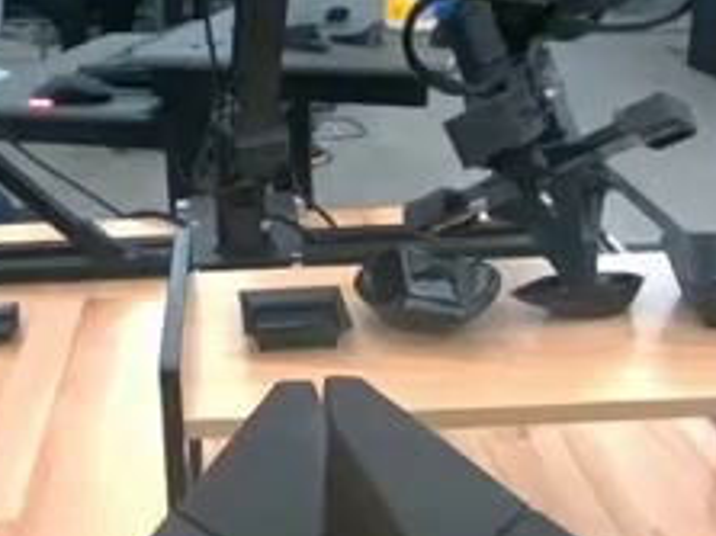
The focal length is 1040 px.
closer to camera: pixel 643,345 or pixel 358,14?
I'd say pixel 643,345.
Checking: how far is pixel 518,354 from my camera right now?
I'd estimate 23.4 in.
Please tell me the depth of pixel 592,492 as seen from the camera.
Somewhere near 28.7 in.
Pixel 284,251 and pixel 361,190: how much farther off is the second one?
95.1 in.
